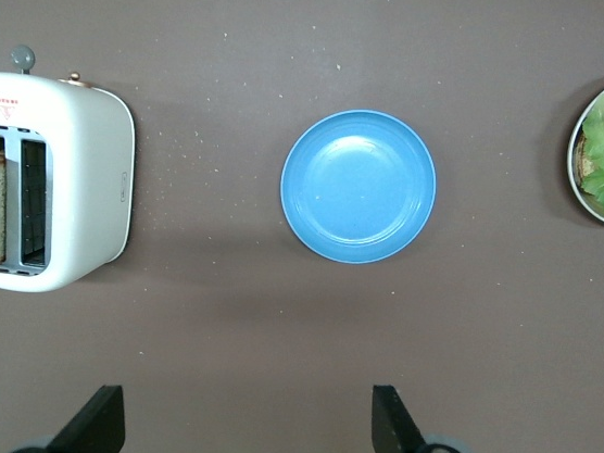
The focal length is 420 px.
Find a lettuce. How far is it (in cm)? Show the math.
Pixel: (602, 122)
Edge pixels: (600, 97), (600, 206)
Apparent size = 206 − 97 = 109 px
Actual size ≈ 13.3 cm
Depth = focal length × actual size ÷ apparent size = 420 × 13.3 ÷ 109 = 51.2 cm
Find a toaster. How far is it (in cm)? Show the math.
Pixel: (63, 133)
Edge pixels: (42, 77), (42, 291)
Apparent size = 291 − 77 = 214 px
Actual size ≈ 21.6 cm
Depth = focal length × actual size ÷ apparent size = 420 × 21.6 ÷ 214 = 42.4 cm
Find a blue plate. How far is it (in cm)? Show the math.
Pixel: (357, 186)
Edge pixels: (280, 186), (435, 186)
Apparent size = 435 − 280 = 155 px
Actual size ≈ 19.8 cm
Depth = focal length × actual size ÷ apparent size = 420 × 19.8 ÷ 155 = 53.7 cm
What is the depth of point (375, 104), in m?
0.543
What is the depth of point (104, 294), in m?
0.611
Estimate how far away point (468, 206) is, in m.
0.566
